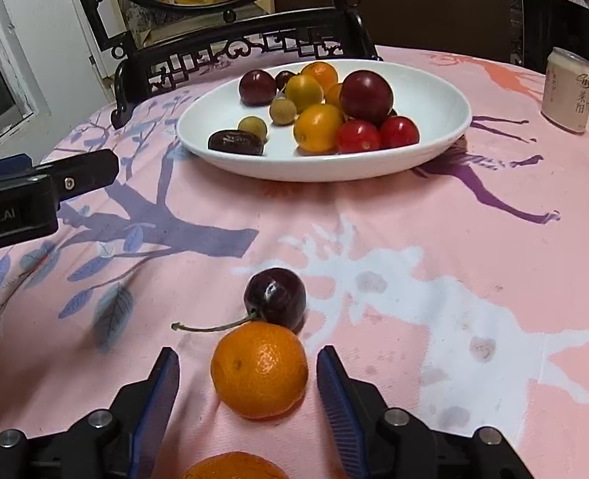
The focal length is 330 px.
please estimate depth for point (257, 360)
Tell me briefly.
Estimated at 111 mm.
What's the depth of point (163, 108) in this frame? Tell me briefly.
About 413 mm from the camera.
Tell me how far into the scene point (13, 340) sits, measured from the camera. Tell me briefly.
It's roughly 157 mm from the lens.
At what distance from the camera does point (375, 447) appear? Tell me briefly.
I'd estimate 63 mm.
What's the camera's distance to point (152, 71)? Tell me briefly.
Point (152, 71) sits about 439 mm away.
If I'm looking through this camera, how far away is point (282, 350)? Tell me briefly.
115 mm, roughly.
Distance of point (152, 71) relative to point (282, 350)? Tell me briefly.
Approximately 495 mm.
